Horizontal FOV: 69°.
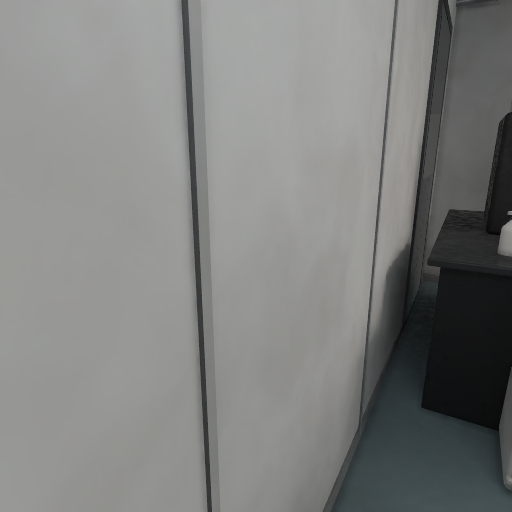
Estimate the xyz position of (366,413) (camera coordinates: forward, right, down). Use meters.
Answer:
(1.949, 0.583, 0.831)

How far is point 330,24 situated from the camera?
84.1 cm

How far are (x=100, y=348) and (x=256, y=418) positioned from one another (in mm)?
476

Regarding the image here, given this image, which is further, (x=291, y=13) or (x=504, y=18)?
(x=504, y=18)

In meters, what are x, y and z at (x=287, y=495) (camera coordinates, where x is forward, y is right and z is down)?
(1.019, 0.087, 0.661)

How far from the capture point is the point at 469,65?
11.500ft

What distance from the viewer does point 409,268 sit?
110.65 inches

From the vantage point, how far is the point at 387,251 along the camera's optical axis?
1911mm

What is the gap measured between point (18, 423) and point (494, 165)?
2.870m

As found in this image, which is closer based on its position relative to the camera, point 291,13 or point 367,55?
point 291,13

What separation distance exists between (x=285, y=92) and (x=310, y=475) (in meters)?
1.142

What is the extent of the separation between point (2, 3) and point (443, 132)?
418.1 cm

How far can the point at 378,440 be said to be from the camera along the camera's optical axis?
1861 millimetres

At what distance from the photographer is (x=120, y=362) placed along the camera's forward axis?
1.401 ft

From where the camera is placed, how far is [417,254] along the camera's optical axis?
3.158m

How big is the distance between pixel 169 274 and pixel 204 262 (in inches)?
2.45

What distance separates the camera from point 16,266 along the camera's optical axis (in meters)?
0.312

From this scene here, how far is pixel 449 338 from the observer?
1.924 m

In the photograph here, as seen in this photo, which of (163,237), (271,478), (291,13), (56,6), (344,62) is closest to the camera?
(56,6)

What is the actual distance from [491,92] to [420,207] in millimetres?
1606

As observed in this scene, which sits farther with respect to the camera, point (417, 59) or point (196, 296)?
point (417, 59)

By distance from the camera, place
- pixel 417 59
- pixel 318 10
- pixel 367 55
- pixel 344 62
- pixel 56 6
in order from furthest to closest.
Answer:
pixel 417 59 > pixel 367 55 > pixel 344 62 > pixel 318 10 > pixel 56 6

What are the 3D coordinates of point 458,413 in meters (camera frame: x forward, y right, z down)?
(1.994, 1.094, 0.851)
